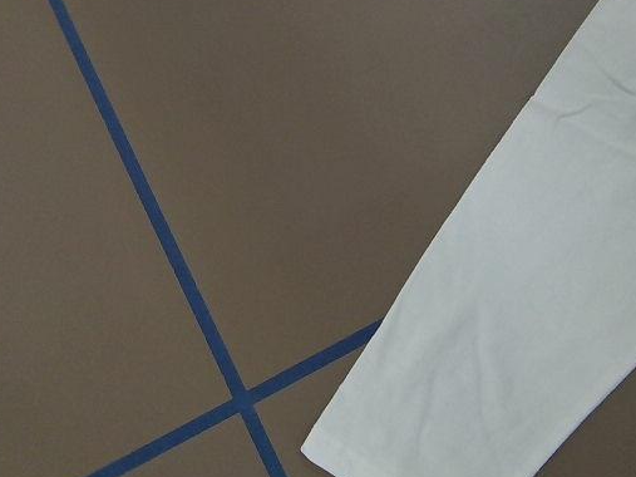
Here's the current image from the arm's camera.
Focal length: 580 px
<question>the depth at point (567, 316)?</question>
<answer>39.7 cm</answer>
<question>From the camera's point of view, is point (325, 407) more than 60 cm away? (Y/N)</question>
<answer>N</answer>
<question>Check: point (284, 11) nearer than 30 cm to camera? (Y/N)</question>
<answer>N</answer>
<question>Work out how far point (619, 185) is from the camera's viewpoint.</question>
<answer>41.5 cm</answer>
<question>Between point (78, 171) and point (325, 407), what's the distance?</question>
<answer>24.4 cm</answer>
<question>How far do you reckon point (568, 211) is from point (607, 461)?</question>
<answer>16.7 cm</answer>
<question>Camera distance of point (78, 171)?</question>
<answer>42.7 cm</answer>
